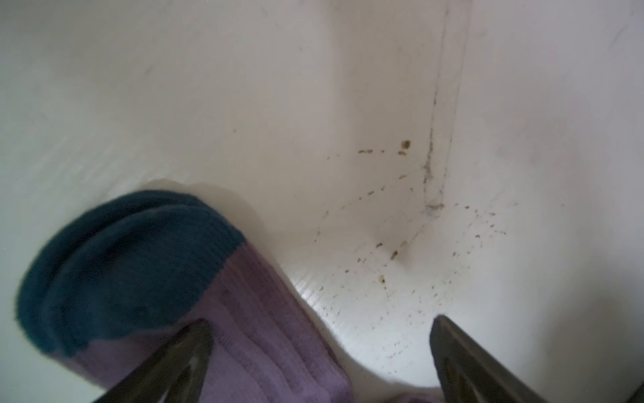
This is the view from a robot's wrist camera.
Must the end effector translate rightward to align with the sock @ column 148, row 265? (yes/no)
no
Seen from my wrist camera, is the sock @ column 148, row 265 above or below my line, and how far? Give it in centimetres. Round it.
4 cm up
